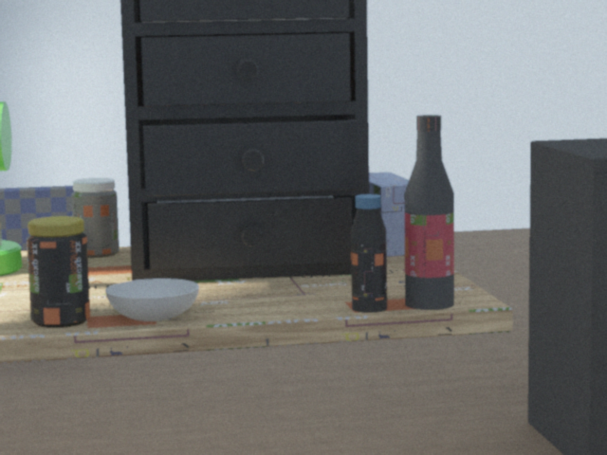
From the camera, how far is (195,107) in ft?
5.707

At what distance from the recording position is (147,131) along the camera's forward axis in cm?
165.8

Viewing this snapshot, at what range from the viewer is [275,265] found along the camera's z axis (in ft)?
5.815

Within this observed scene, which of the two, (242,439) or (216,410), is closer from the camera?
(242,439)

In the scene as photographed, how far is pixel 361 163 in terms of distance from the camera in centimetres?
177.2

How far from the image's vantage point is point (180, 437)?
345.1 centimetres

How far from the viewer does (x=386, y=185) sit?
191.8 cm

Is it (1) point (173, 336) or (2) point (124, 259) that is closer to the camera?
(1) point (173, 336)

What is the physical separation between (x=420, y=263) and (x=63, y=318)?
425 millimetres

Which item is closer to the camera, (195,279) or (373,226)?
(373,226)

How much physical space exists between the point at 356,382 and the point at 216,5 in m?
2.361

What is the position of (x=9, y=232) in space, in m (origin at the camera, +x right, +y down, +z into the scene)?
(-0.951, 0.017, 4.251)

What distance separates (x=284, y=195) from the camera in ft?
5.806

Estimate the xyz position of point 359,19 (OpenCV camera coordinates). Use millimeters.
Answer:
(75, -276, 1741)

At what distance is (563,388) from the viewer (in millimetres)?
3227

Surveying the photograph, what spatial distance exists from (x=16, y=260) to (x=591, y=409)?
166.7cm

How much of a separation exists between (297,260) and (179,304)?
0.932 ft

